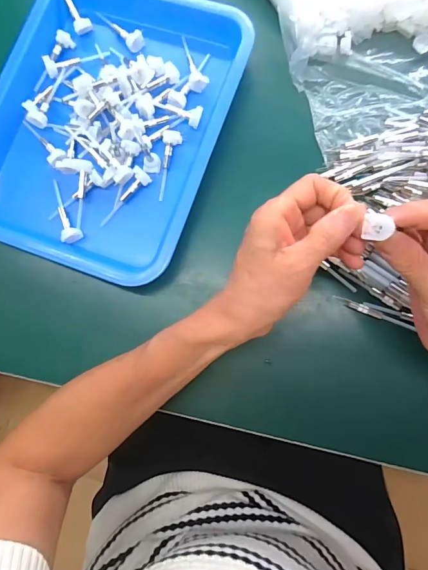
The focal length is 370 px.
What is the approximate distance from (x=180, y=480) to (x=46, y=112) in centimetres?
42.2

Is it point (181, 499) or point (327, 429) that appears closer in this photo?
point (327, 429)

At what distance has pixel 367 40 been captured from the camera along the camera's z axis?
36.9cm

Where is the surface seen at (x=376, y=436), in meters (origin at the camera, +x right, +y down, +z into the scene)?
(0.135, 0.126, 0.310)

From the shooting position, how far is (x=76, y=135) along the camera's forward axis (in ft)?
1.130

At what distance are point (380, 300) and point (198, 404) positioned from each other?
7.21 inches

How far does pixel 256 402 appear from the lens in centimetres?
32.1

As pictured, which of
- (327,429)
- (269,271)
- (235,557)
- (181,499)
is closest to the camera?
(269,271)

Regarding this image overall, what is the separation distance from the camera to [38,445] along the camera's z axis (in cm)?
27.4

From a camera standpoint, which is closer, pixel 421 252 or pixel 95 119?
pixel 421 252

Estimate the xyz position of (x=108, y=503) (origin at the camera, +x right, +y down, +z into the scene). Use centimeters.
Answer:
(-13.1, 27.1, 46.1)

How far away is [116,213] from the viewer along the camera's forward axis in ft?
1.161

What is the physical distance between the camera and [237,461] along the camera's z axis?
436mm

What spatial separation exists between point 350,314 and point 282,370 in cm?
7.8

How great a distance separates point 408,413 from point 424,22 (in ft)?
1.179

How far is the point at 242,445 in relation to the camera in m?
0.444

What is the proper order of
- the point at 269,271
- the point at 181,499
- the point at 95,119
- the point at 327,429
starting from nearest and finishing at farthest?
the point at 269,271, the point at 327,429, the point at 95,119, the point at 181,499

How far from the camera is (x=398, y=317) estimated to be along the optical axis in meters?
0.319

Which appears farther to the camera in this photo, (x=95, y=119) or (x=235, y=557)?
(x=95, y=119)

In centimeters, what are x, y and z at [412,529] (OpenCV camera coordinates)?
(54.8, 67.4, 103.5)

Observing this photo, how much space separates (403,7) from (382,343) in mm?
316

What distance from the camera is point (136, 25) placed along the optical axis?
387 mm

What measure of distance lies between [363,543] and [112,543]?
0.267 metres
